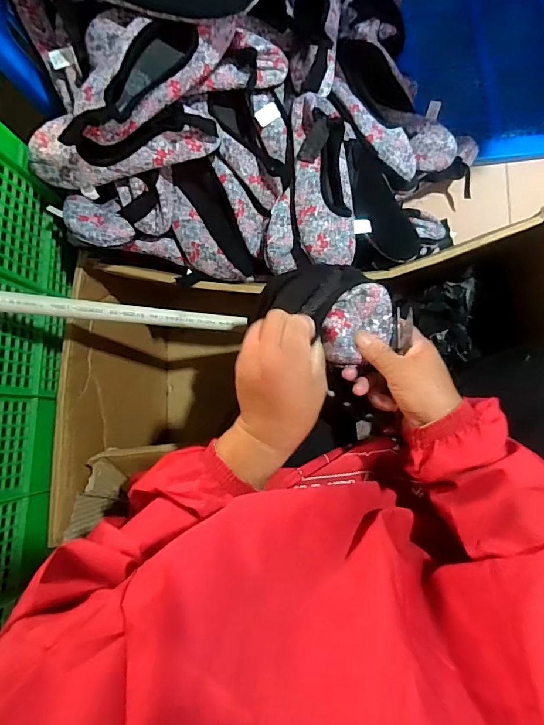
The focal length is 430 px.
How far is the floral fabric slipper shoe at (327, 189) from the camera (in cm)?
62.8
